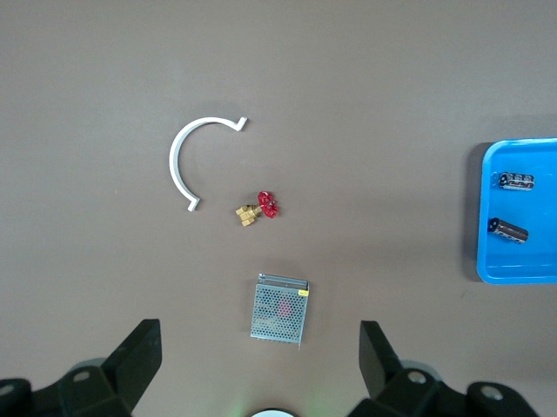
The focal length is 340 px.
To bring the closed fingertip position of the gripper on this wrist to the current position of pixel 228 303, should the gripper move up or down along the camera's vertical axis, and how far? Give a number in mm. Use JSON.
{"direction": "down", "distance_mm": 123}

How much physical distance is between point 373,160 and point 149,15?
0.48m

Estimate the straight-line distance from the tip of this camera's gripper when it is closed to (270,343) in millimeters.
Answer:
568

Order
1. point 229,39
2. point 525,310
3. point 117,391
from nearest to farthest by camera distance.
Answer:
point 117,391, point 229,39, point 525,310

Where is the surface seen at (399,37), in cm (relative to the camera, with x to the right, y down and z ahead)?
(20.8, -30.6, 58.6)

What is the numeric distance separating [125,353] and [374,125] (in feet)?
1.90

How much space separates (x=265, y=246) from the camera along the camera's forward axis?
0.66 meters

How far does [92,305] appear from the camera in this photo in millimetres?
694

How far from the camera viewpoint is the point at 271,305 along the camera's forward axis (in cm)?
63.7

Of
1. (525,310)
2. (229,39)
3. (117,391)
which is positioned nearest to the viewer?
(117,391)

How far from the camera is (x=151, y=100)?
621 millimetres

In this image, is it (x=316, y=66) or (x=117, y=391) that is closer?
(x=117, y=391)

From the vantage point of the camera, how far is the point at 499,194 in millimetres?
621

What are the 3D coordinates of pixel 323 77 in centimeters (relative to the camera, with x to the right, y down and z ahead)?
(7.5, -24.1, 60.2)

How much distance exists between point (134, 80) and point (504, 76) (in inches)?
26.15

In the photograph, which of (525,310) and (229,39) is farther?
(525,310)

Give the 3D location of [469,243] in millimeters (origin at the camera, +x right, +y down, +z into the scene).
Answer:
(361, 60, 642)

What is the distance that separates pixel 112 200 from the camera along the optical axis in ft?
2.15

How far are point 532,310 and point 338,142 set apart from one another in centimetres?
50.7

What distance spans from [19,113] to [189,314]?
0.51 meters

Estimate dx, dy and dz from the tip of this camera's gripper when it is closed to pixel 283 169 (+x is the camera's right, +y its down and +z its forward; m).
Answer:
(0.014, -0.142, 0.468)

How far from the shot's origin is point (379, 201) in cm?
63.5

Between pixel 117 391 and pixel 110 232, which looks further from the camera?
pixel 110 232

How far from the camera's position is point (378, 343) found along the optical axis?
0.419 ft

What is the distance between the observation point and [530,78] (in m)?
0.59

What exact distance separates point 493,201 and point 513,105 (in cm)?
17.5

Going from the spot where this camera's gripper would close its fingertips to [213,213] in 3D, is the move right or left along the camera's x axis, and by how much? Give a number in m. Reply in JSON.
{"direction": "left", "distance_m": 0.120}
